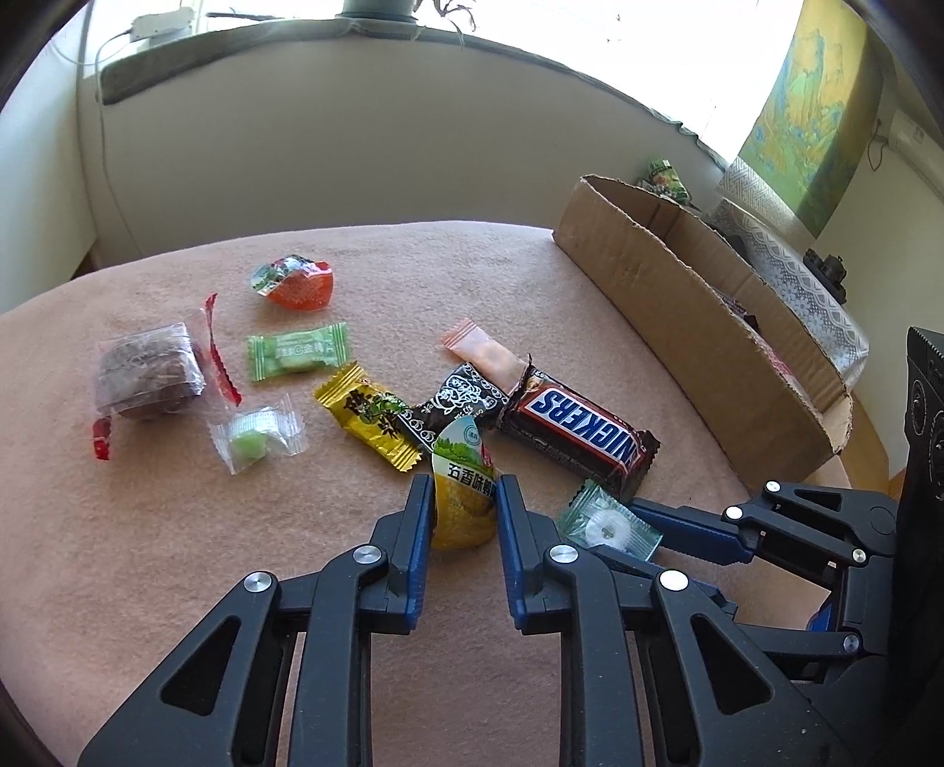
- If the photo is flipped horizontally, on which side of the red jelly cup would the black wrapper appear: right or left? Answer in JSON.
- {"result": "left"}
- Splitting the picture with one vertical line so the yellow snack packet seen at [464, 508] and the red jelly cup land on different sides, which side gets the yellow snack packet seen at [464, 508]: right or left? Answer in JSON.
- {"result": "right"}
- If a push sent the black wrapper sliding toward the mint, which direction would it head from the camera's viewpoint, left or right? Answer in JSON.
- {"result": "right"}
